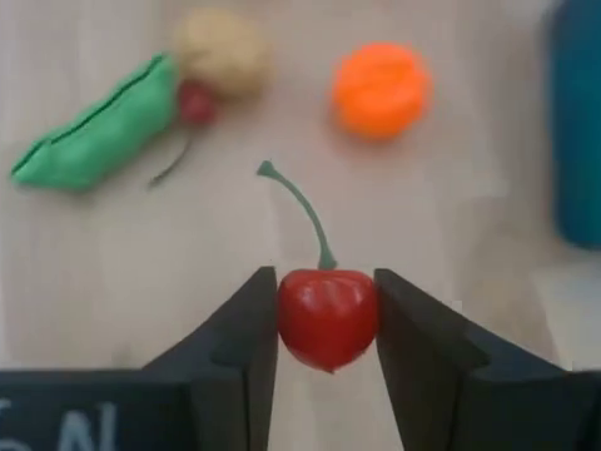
nearer of point [28, 388] and point [276, 191] - point [28, 388]
viewer distance to point [138, 204] - 8.5 in
distance from camera to point [544, 320] - 9.1 in
